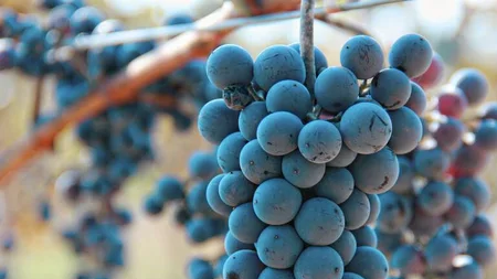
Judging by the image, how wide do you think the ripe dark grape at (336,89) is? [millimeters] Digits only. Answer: 13
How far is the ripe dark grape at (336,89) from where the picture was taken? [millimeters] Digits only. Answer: 288
